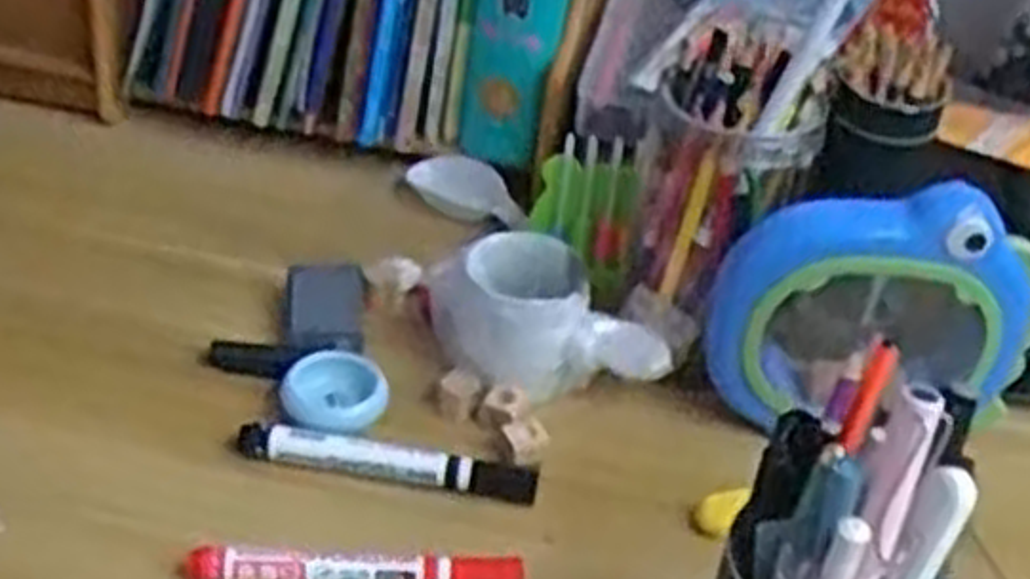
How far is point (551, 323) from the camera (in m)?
0.668
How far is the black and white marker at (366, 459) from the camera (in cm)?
64.7
